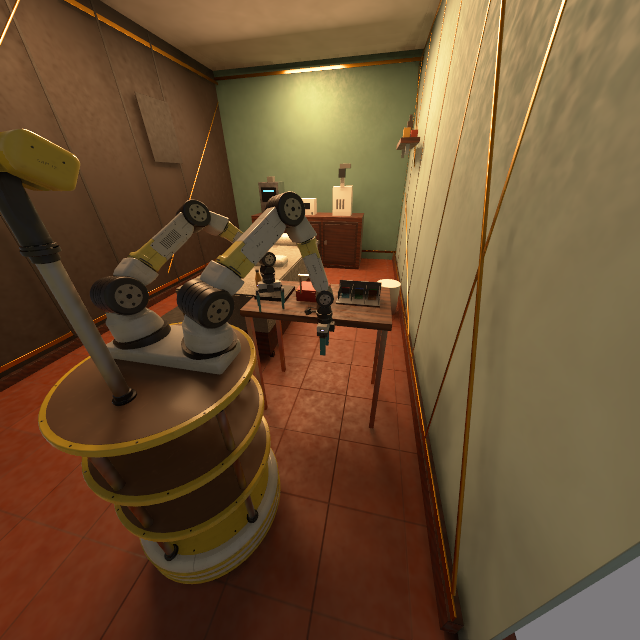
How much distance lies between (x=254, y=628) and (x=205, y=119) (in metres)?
5.438

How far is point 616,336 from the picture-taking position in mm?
424

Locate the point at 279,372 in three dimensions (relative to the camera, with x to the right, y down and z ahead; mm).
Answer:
(-340, 440, 2074)

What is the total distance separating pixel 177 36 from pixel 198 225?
12.760ft

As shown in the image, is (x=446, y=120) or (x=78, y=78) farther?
(x=78, y=78)

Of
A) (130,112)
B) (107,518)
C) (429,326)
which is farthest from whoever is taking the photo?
(130,112)

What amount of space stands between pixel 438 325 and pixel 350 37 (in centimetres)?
387.5

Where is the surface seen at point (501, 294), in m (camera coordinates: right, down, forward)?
(0.592, -0.083, 0.806)

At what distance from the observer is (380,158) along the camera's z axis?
159.48 inches

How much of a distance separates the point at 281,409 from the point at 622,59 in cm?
189.5

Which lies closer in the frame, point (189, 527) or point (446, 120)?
point (189, 527)

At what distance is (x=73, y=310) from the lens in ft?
1.730

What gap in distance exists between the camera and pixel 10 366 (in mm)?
1956

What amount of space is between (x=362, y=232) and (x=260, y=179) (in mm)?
2145

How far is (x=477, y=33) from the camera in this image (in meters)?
1.284

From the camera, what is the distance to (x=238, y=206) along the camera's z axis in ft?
16.150

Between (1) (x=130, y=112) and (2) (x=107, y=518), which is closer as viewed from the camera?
(2) (x=107, y=518)

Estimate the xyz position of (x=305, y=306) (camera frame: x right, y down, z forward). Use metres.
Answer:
(-0.080, -0.074, 1.360)

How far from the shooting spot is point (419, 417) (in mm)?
1504

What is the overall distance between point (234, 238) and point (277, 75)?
4.388 metres

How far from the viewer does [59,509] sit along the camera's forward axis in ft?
4.039

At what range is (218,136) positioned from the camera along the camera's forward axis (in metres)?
4.224

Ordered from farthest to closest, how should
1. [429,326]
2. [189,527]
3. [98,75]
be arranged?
[98,75] → [429,326] → [189,527]
